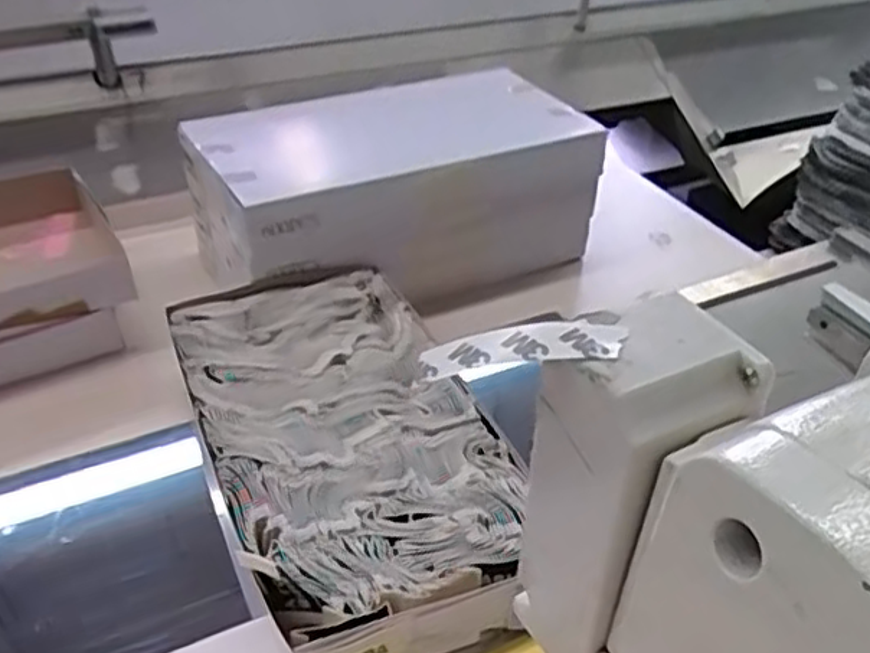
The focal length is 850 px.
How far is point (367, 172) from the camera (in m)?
0.670
